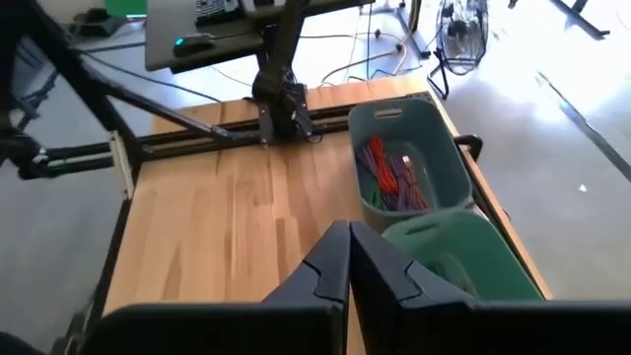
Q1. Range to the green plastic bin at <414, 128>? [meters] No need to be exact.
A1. 0.72 metres

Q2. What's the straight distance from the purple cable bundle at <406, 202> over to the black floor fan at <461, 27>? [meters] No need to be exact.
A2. 1.95 metres

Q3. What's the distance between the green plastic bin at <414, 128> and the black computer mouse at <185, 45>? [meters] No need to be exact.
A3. 0.72 metres

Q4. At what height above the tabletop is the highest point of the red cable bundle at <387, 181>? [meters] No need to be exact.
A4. 0.04 metres

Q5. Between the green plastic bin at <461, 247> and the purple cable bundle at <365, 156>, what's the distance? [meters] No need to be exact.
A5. 0.28 metres

